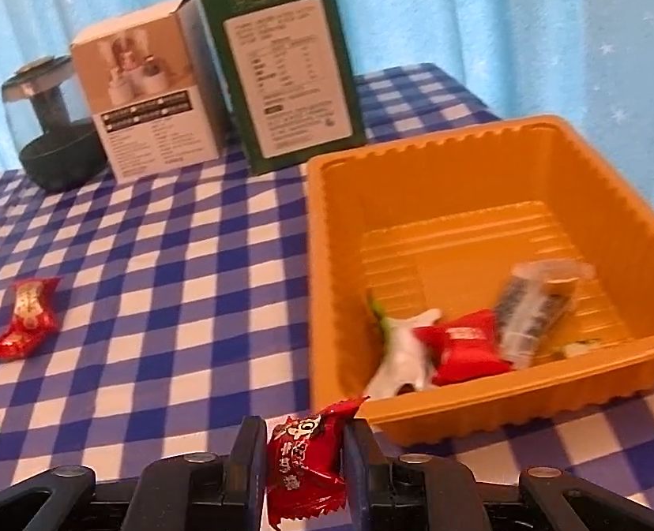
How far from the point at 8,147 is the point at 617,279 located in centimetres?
111.4

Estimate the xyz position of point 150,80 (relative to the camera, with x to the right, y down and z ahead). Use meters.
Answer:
(-0.195, -0.209, 0.620)

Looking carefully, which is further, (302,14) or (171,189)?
(171,189)

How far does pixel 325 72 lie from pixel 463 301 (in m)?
0.290

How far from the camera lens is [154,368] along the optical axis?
0.400m

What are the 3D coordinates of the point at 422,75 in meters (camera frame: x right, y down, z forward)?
(0.133, -0.263, 0.782)

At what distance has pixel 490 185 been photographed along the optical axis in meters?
0.467

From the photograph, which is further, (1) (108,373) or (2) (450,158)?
(2) (450,158)

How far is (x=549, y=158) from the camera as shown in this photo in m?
0.452

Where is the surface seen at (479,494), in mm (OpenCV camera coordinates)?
(23, 34, 81)

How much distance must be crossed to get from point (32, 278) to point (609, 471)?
50.7 cm

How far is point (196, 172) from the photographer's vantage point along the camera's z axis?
0.658m

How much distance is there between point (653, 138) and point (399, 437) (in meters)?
0.788

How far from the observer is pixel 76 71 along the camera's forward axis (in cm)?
61.0

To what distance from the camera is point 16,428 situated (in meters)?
0.373

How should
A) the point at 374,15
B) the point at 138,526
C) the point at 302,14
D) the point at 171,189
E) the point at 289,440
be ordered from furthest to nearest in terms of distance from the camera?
the point at 374,15, the point at 171,189, the point at 302,14, the point at 289,440, the point at 138,526

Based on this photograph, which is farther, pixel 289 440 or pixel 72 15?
pixel 72 15

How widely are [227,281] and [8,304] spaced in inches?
9.02

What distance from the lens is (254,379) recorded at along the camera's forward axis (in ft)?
1.225

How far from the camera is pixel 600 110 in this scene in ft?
2.797

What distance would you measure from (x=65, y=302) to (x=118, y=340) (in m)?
0.096

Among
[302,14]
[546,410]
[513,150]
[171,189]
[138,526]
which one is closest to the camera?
[138,526]

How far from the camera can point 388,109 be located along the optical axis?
694 millimetres
